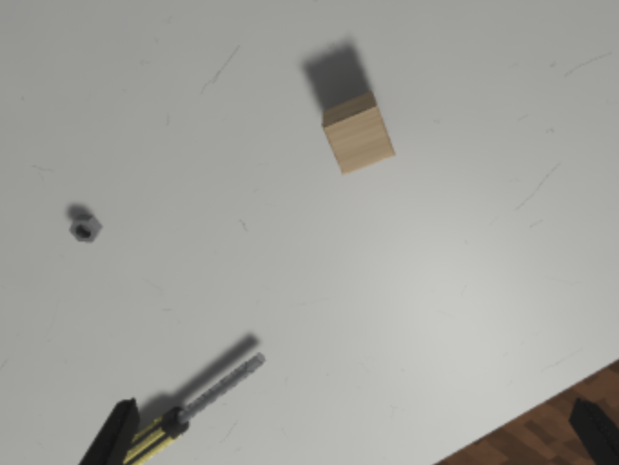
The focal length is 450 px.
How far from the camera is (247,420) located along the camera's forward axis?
311 mm

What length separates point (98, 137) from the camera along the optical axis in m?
0.212

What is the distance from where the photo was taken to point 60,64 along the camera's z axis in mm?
196

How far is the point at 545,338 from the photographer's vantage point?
0.868ft

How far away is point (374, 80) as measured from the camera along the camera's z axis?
0.639 ft

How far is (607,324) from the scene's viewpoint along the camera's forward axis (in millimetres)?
258

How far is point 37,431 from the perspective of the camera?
12.85 inches
